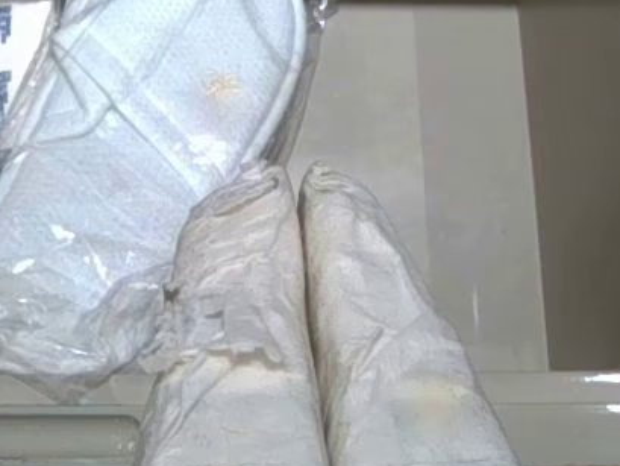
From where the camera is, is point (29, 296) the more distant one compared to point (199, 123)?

no

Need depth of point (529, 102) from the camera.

53 centimeters

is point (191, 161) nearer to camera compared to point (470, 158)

yes

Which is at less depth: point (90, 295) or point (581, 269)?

point (90, 295)

